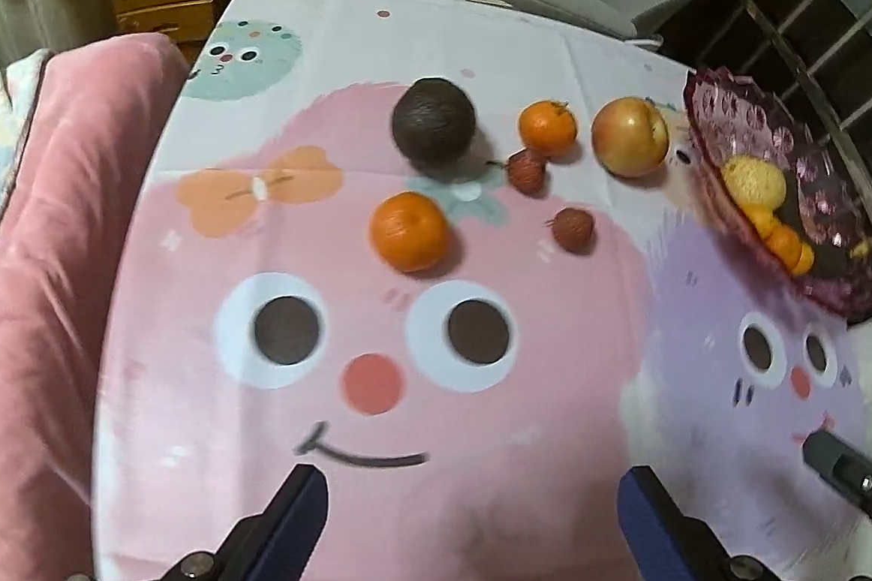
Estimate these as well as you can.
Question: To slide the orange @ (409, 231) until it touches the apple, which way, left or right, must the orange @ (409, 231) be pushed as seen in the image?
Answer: right

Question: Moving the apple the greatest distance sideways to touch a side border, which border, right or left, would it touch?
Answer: left

